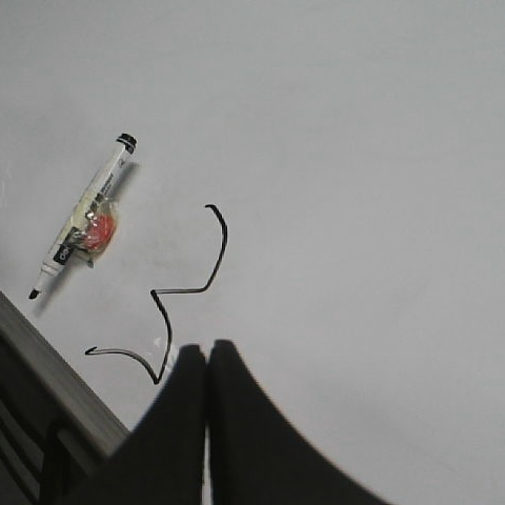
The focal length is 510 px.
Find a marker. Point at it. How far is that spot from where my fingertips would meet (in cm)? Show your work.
Where the fingertips would meet: at (212, 381), depth ≈ 11.7 cm
Marker: at (96, 194), depth ≈ 37.1 cm
Forward = object depth - fingertip depth = 37.1 - 11.7 = 25.4 cm
Right of the fingertips ≈ -8.2 cm
Down from the fingertips ≈ -6.6 cm
Distance = sqrt(forward^2 + right^2 + down^2) = sqrt(25.4^2 + (-8.2)^2 + (-6.6)^2) = 27.5 cm
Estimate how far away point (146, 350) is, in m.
0.313
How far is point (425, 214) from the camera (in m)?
0.274
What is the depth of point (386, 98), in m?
0.321
